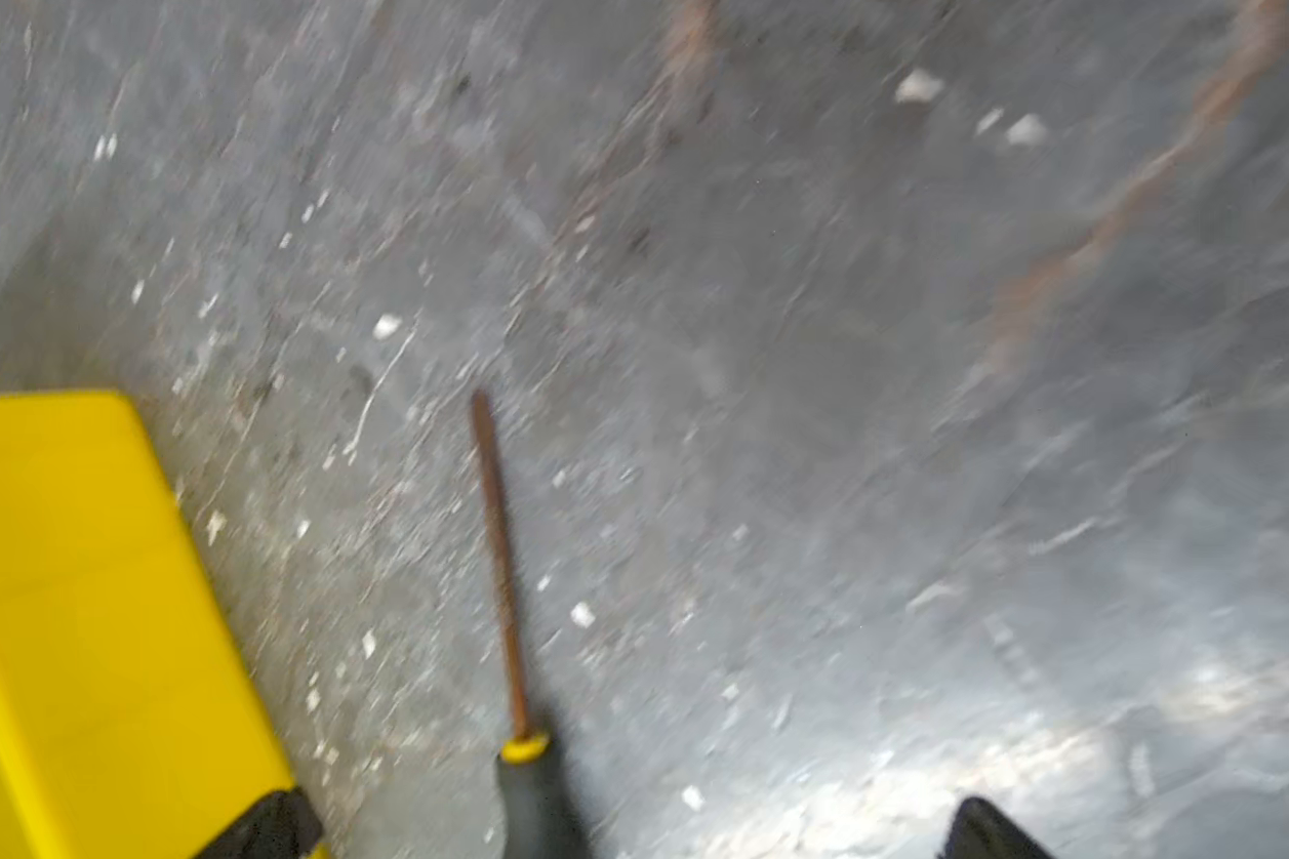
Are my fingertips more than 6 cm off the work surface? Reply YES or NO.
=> YES
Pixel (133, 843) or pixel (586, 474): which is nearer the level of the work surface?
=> pixel (586, 474)
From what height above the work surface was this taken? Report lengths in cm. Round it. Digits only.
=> 17
